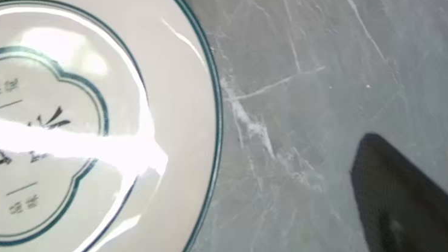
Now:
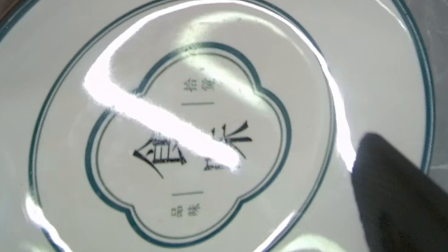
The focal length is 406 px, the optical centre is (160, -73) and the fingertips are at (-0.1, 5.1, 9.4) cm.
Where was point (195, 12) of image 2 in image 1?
out of view
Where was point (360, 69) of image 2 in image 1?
[144, 31]
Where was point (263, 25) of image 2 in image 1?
[47, 19]
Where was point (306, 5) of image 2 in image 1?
out of view
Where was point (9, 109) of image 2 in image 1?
out of view
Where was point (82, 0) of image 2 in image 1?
out of view
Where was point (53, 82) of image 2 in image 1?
out of view
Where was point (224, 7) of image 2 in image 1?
[3, 14]
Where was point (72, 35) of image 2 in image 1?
out of view
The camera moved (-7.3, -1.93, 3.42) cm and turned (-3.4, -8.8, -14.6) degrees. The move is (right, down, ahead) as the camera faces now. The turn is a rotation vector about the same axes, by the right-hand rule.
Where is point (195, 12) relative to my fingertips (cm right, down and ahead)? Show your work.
In image 1: out of view, so can't triangulate
Estimated depth ≈ 15.9 cm
Right of the camera ≈ 1.4 cm
Down from the camera ≈ 3.1 cm
From the fingertips = (right, down, depth) − fingertips = (1.4, 3.1, 15.9) − (-0.1, 5.1, 9.4) = (1.5, -2.0, 6.5) cm
Between the fingers? no
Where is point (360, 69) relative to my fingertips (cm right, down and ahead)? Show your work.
In image 1: (144, 31)
Lens distortion: small
Without the rotation = (144, 31) rotated by (3.4, 8.8, 14.6) degrees = (183, 7)
Parallax in x = 183 − 360 = -177 px
Pixels from centre = 183 − 160 = 23 px
Depth = (focal length × move right − pixels from centre × move ahead) ÷ parallax = (406 × (-7.3) − 23 × 3.42) ÷ (-177) = (-2963.8 − 78.66) ÷ (-177) = -3042.46 ÷ (-177) = 17.2 cm
Right of the camera ≈ 8.5 cm
Down from the camera ≈ 5.6 cm
From the fingertips = (right, down, depth) − fingertips = (8.5, 5.6, 17.2) − (-0.1, 5.1, 9.4) = (8.6, 0.5, 7.8) cm
Between the fingers? no
